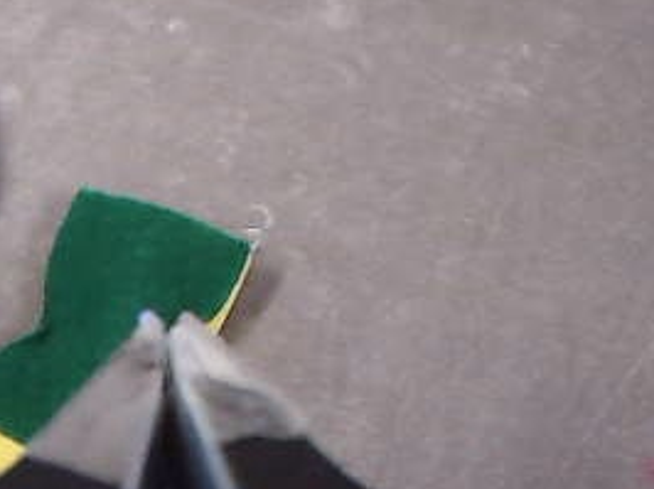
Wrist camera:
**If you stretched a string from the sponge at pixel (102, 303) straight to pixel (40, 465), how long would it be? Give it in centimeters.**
About 27.0 cm.

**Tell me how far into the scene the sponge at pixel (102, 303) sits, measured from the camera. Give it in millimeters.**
About 359 mm.

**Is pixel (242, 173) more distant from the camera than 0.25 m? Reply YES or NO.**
YES.

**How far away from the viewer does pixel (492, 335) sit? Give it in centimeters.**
About 40.6 cm.

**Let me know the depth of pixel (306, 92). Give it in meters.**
About 0.478 m.

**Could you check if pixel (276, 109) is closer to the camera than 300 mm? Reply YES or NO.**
NO.

